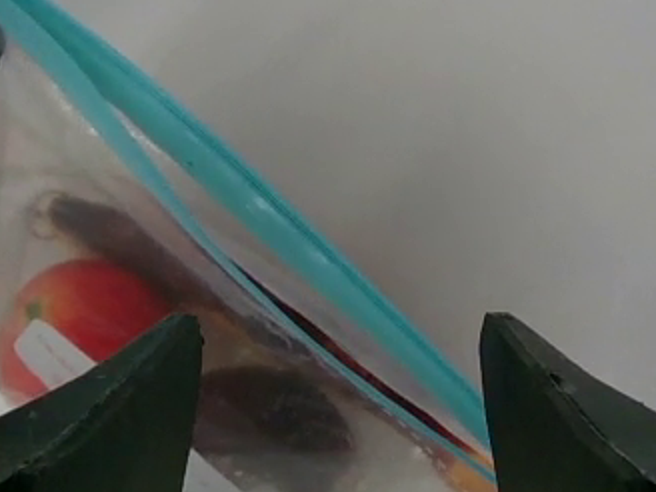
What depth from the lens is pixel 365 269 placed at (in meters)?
0.408

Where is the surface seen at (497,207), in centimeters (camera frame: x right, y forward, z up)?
(8.8, 40.3, 2.0)

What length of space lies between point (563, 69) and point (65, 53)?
297mm

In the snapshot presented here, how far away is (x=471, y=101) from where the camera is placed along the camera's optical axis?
0.415 m

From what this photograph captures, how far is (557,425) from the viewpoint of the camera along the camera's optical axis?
0.315ft

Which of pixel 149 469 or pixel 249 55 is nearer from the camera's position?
pixel 149 469

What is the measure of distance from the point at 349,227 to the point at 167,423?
0.964ft

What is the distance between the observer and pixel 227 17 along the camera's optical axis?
0.445 metres

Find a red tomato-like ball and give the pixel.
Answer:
(79, 307)

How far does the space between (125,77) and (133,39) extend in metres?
0.284

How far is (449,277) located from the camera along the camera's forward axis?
0.401 metres

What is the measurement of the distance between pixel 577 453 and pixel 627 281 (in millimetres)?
322

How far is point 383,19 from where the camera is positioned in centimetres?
43.1

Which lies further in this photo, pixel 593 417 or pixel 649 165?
pixel 649 165

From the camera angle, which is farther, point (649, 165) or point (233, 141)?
point (233, 141)

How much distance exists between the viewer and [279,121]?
1.408ft

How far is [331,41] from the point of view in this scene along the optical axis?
1.420ft

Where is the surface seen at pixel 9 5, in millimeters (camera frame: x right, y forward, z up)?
(-75, 184, 57)

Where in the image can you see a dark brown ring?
[289, 427]
